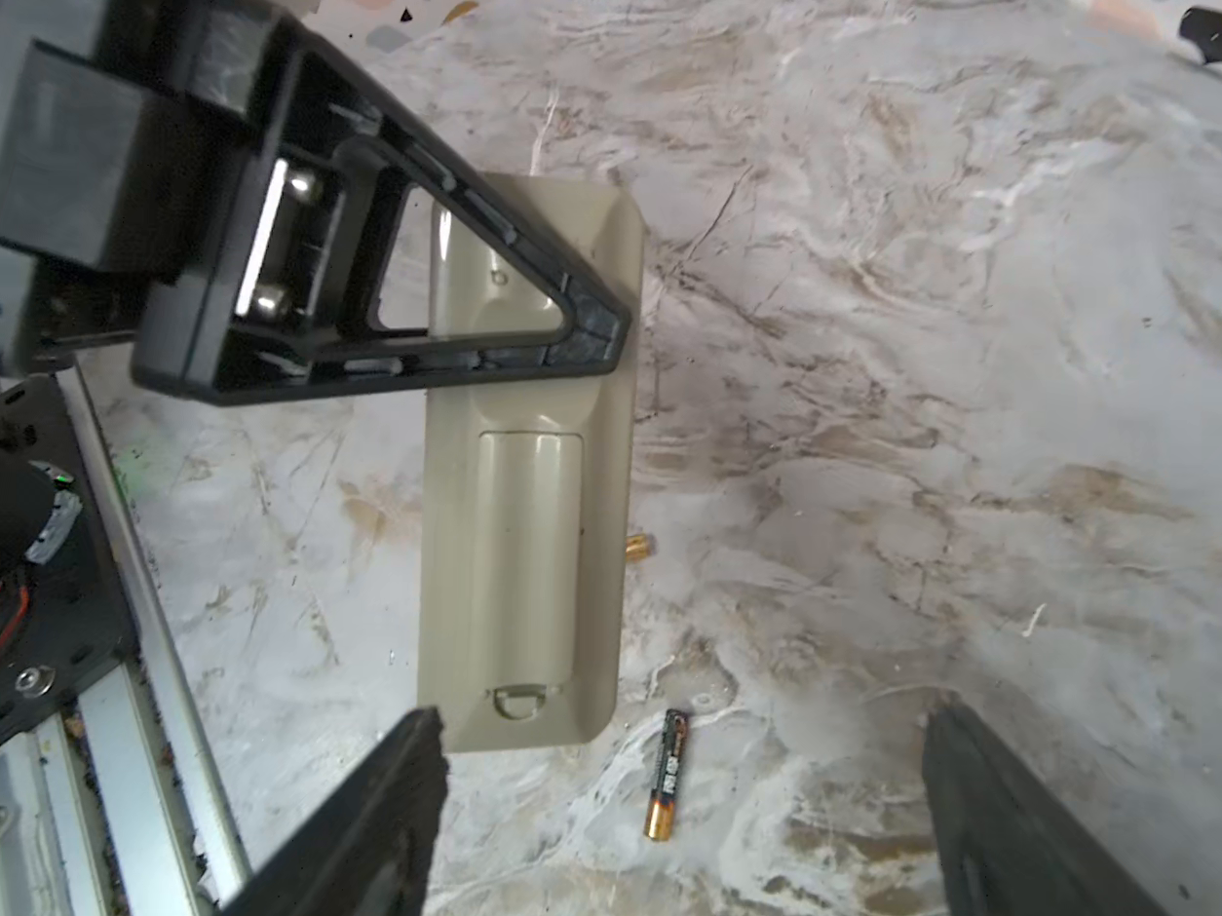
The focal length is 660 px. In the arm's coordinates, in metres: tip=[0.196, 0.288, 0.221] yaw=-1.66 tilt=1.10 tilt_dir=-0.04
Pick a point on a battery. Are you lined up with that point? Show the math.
Battery: at (660, 817)
Where the gripper would land, going straight down: (732, 824)
Gap right in the picture ≈ -0.028 m
Gap up in the picture ≈ 0.002 m
Picture right, in the arm's axes = (cos(yaw), sin(yaw)) = (cos(-1.66), sin(-1.66)) = (-0.089, -0.996)
Picture up, in the arm's axes = (-sin(yaw), cos(yaw)) = (0.996, -0.089)
Move = gap right * picture right + gap up * picture up = -0.028 * (-0.089, -0.996) + 0.002 * (0.996, -0.089) = (0.004, 0.028) m
New position = tip + move = (0.196, 0.288) + (0.004, 0.028) = (0.200, 0.316) m
Length of the move = sqrt(0.004^2 + 0.028^2) = 0.028 m
Lined up (within 0.02 m)? 0.028 >= 0.02, so no
